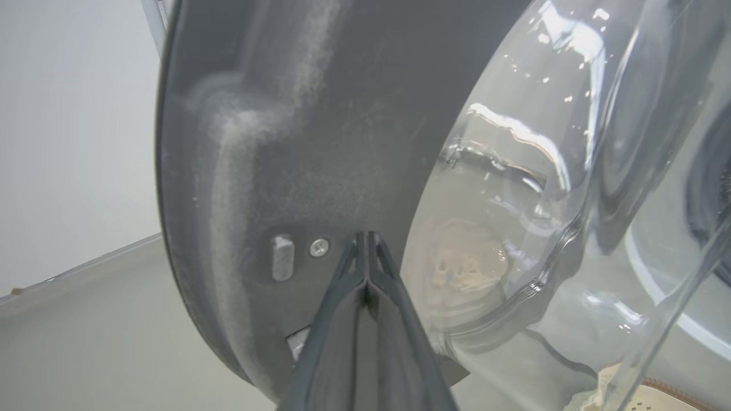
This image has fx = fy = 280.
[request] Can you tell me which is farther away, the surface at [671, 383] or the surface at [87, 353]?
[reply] The surface at [87, 353]
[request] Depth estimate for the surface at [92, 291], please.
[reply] 629 millimeters
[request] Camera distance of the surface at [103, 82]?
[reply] 537 millimeters
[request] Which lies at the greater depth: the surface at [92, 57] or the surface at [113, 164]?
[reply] The surface at [113, 164]
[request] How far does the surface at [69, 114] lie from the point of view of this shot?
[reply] 527 millimeters
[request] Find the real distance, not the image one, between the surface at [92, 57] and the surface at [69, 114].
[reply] 122 millimeters
